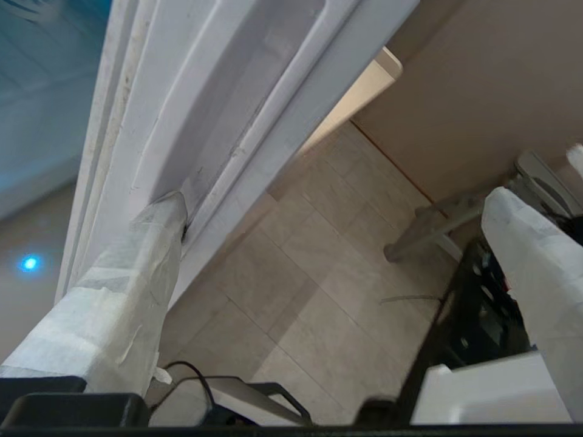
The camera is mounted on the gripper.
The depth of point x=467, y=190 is 172.4 cm.
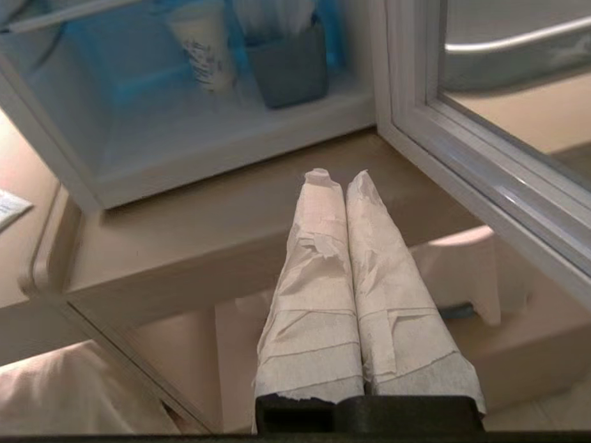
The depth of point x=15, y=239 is 49.2 cm.
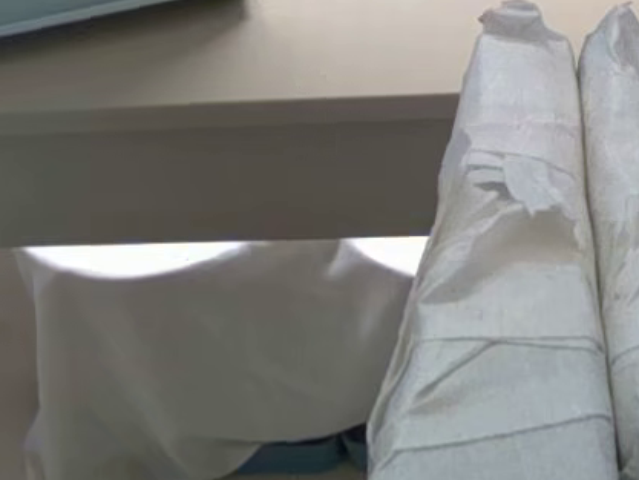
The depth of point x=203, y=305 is 75.3 cm.
